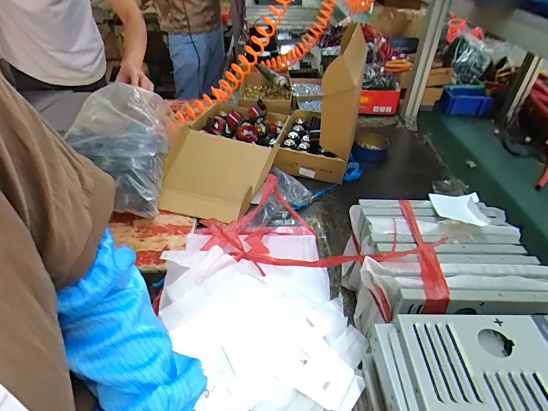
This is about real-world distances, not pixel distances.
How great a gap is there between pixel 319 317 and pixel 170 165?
2.274 ft

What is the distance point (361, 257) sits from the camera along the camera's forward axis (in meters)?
0.52

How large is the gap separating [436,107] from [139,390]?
4.646 ft

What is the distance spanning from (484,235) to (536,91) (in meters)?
1.05

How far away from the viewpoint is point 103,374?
0.975 ft

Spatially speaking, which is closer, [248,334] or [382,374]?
[382,374]

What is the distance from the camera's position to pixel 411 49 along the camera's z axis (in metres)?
1.79

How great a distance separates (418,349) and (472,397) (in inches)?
2.19

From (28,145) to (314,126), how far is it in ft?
2.82

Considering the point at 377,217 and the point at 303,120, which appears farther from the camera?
the point at 303,120

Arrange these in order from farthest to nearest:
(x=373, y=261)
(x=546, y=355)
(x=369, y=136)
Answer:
1. (x=369, y=136)
2. (x=373, y=261)
3. (x=546, y=355)

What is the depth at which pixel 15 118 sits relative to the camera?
8.32 inches

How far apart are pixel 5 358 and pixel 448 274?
0.48 meters

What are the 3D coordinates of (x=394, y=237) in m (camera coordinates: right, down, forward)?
(0.185, 0.049, 0.528)

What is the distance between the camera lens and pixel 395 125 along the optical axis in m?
1.26

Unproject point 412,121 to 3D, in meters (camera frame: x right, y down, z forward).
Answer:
(0.491, -0.298, 1.217)

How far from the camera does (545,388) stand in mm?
309

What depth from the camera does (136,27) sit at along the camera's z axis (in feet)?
3.98

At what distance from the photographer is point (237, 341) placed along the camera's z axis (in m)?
0.48

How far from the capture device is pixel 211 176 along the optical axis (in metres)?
1.00

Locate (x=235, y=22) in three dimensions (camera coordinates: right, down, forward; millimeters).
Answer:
(-182, -867, 1629)

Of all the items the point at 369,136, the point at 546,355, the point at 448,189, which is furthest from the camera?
the point at 369,136

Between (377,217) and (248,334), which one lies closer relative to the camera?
(248,334)
